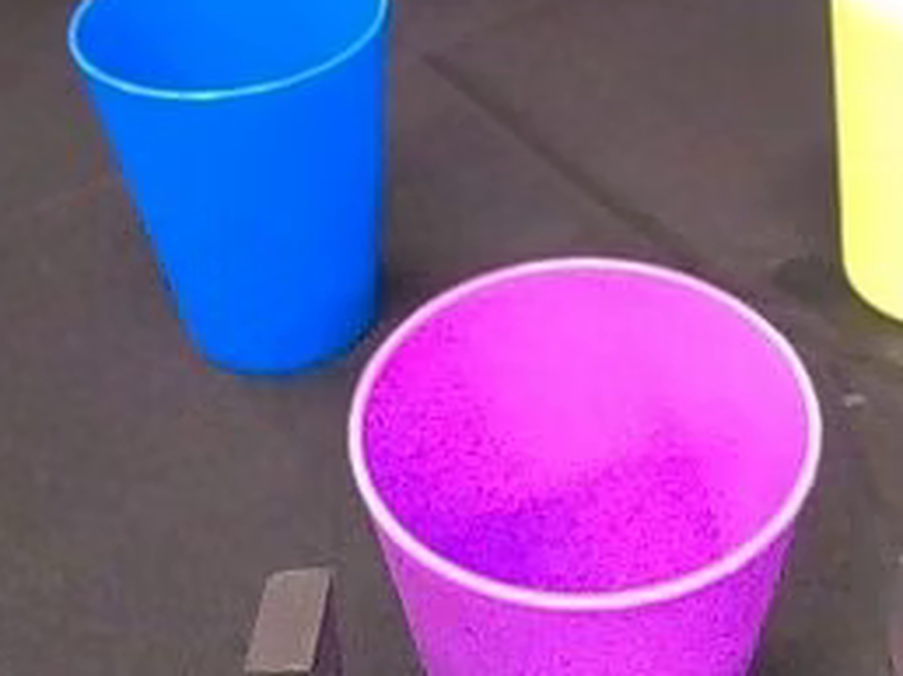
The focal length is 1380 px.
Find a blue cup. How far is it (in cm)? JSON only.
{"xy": [229, 61], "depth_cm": 31.4}
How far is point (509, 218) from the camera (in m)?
0.353
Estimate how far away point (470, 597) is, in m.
0.165
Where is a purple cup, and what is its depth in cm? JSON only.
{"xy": [579, 432], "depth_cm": 22.1}
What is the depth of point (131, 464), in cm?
29.0
